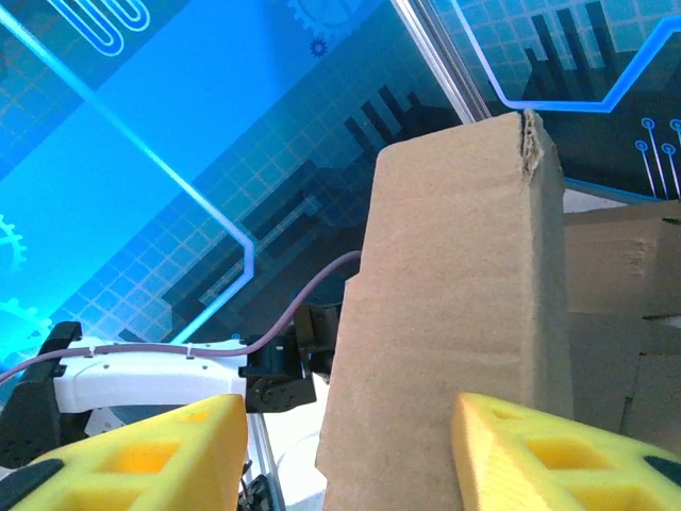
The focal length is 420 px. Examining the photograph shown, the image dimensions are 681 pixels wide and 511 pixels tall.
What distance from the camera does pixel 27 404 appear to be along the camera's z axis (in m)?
0.38

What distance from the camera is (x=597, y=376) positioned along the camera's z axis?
0.47 meters

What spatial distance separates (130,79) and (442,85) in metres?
0.54

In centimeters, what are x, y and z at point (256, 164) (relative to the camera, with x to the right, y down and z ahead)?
(-15.1, -16.9, 73.9)

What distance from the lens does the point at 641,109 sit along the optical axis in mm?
524

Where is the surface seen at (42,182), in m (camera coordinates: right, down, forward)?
(-0.470, -0.121, 0.645)

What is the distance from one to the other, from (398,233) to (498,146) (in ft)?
0.13

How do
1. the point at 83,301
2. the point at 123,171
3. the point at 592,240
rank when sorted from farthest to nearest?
1. the point at 83,301
2. the point at 123,171
3. the point at 592,240

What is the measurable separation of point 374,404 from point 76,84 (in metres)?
0.71

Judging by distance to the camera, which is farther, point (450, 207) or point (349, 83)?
point (349, 83)

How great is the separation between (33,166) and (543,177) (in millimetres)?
753

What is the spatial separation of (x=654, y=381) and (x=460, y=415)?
0.47 meters

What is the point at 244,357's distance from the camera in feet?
1.47

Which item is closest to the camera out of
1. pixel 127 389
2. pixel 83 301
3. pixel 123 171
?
pixel 127 389

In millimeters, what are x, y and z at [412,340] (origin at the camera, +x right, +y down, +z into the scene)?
(19, 22, 113)

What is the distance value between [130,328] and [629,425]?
30.44 inches

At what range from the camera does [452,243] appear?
0.384 ft

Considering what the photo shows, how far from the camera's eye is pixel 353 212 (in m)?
0.83

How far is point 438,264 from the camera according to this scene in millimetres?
117

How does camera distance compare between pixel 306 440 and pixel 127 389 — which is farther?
pixel 306 440

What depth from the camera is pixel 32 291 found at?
0.69 metres

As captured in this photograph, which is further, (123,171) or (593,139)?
(123,171)

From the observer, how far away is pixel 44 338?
0.73 metres
